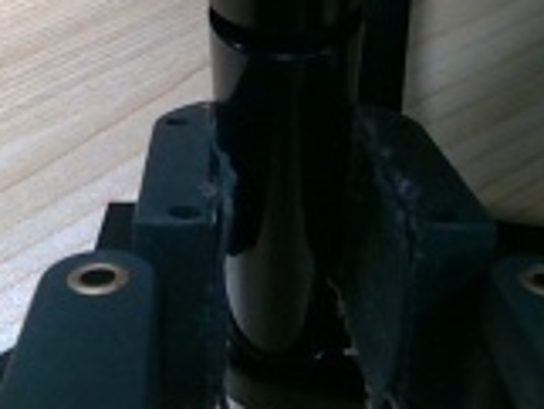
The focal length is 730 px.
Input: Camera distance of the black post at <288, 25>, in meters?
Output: 0.076 meters.
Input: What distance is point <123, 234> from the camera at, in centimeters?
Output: 9.2 centimeters.
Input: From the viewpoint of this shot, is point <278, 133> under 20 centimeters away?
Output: Yes.
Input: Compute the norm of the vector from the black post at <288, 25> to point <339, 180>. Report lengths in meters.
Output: 0.025 meters.
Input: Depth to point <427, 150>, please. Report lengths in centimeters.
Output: 9.1 centimeters.
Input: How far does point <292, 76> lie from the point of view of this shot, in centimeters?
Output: 8.0 centimeters.
